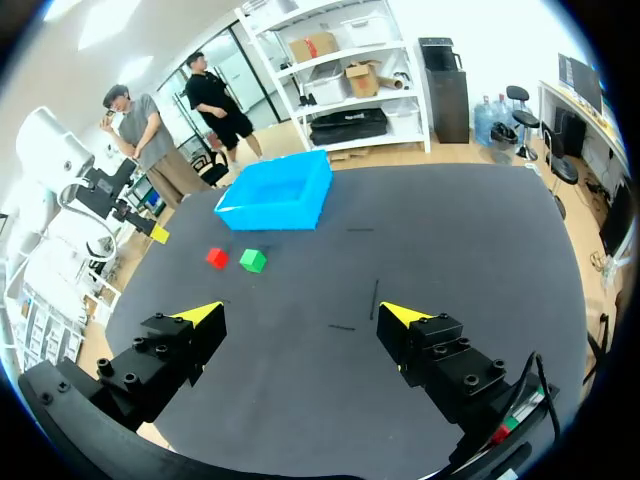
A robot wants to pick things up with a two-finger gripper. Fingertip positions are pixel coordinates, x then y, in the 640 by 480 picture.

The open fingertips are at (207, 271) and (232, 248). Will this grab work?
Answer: Yes

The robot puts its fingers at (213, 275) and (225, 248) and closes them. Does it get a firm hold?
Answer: Yes

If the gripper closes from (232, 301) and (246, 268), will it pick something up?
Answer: No

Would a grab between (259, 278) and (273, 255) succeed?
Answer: No

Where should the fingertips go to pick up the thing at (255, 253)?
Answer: [[247, 280], [263, 248]]

